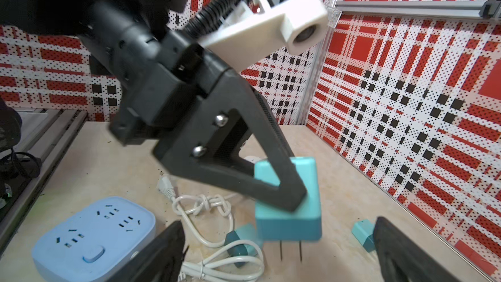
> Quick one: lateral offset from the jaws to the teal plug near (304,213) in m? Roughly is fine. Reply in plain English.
For the teal plug near (304,213): 0.02 meters to the right.
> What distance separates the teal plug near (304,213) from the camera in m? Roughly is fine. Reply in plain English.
Close to 0.11 meters.
